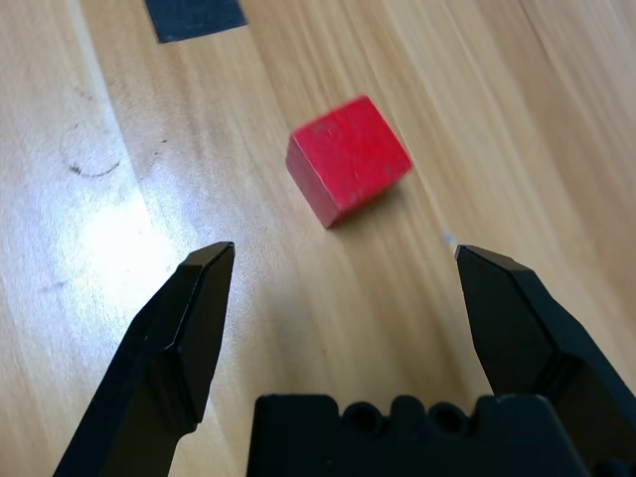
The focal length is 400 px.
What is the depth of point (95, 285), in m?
0.179
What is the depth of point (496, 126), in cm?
21.9
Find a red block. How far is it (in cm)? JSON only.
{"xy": [348, 158], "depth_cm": 16.5}
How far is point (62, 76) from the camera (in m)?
0.198
